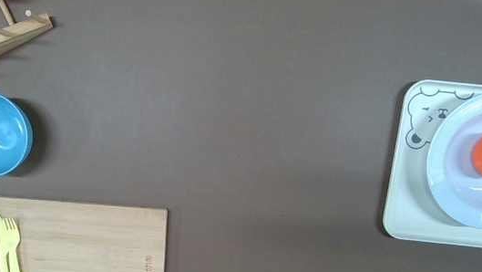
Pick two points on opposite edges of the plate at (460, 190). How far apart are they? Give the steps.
Actual size ≈ 18.9 cm
Edges: (458, 108), (458, 221)
Size in the image = 221 − 108 = 113 px
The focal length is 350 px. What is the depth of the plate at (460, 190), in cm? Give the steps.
Depth = focal length × actual size ÷ size in the image = 350 × 18.9 ÷ 113 = 58.5 cm
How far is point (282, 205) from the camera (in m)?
0.611
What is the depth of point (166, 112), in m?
0.597
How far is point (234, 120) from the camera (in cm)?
59.5
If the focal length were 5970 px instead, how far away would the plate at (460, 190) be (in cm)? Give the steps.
Depth = focal length × actual size ÷ size in the image = 5970 × 18.9 ÷ 113 = 998.5 cm
